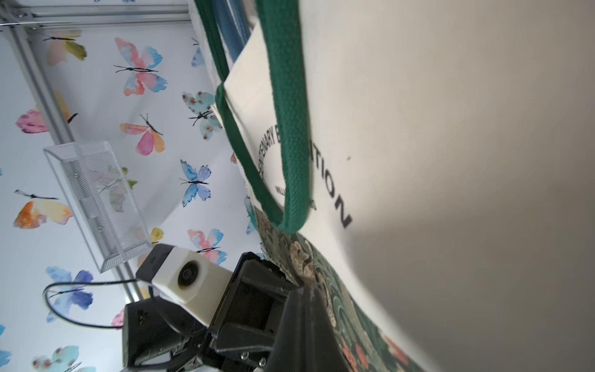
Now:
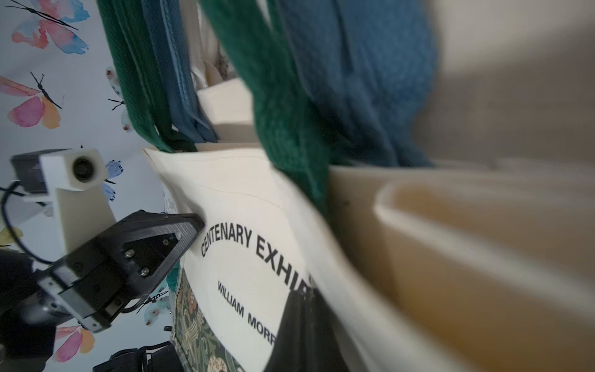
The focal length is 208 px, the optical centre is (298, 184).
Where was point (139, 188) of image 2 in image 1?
[225, 183]
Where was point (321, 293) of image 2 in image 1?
moved
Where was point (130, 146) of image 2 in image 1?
[211, 151]
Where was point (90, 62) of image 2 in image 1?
[170, 93]
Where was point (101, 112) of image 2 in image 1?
[186, 129]
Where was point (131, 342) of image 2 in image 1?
hidden
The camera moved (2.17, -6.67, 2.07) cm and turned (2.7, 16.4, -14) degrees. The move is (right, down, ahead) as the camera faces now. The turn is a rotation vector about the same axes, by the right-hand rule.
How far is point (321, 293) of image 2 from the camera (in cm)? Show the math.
In image 1: it moved, so can't triangulate
Depth ≈ 8.2 cm
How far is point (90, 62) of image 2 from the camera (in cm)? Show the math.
In image 1: (170, 93)
Lens distortion: small, but non-square pixels can throw off triangulation
Depth ≈ 50.8 cm
